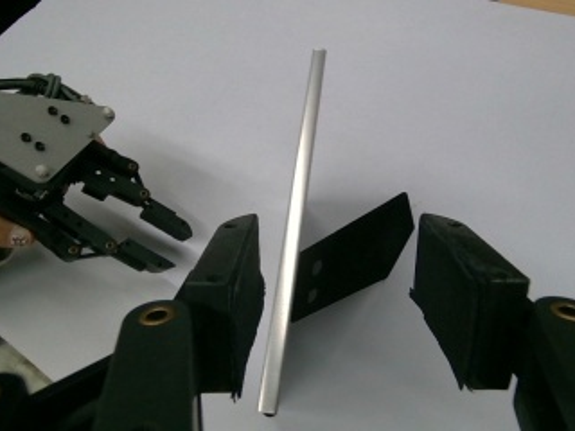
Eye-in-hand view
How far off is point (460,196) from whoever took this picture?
306 millimetres

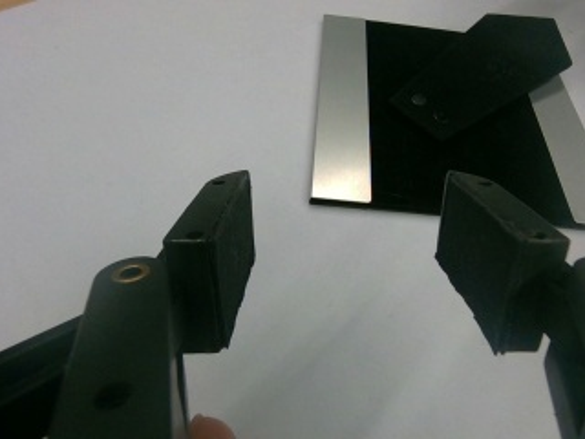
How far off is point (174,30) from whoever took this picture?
269 millimetres

